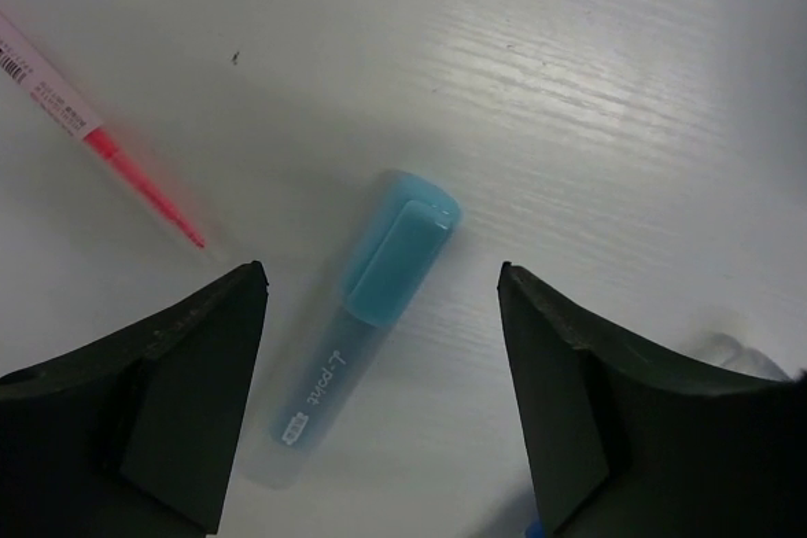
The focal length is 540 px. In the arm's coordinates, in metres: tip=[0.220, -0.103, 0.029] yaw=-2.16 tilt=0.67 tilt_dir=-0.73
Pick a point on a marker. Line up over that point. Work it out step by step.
Marker: at (406, 235)
Spot straight below the gripper: (375, 255)
Gap right in the picture ~ 0.009 m
Gap up in the picture ~ 0.006 m
Picture right, in the arm's axes = (cos(yaw), sin(yaw)) = (cos(-2.16), sin(-2.16)) = (-0.556, -0.831)
Picture up, in the arm's axes = (-sin(yaw), cos(yaw)) = (0.831, -0.556)
Move = gap right * picture right + gap up * picture up = 0.009 * (-0.556, -0.831) + 0.006 * (0.831, -0.556) = (0.000, -0.011) m
New position = tip + move = (0.220, -0.103) + (0.000, -0.011) = (0.220, -0.114) m
Length of the move = sqrt(0.000**2 + (-0.011)**2) = 0.011 m
Lined up already (within 0.02 m)? 0.011 < 0.02, so yes
